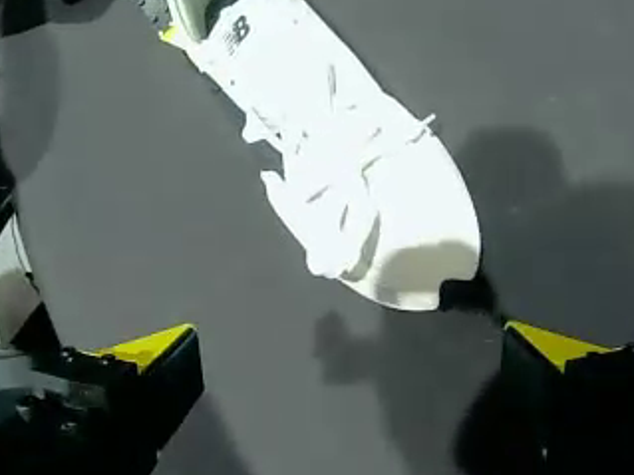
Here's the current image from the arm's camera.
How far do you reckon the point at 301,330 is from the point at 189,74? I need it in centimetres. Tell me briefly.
roughly 23 cm
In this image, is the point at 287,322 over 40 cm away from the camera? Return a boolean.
False
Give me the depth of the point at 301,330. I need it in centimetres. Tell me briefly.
The depth is 30 cm.
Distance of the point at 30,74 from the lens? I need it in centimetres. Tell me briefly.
43 cm or so.
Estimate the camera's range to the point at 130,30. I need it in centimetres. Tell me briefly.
37 cm, roughly.
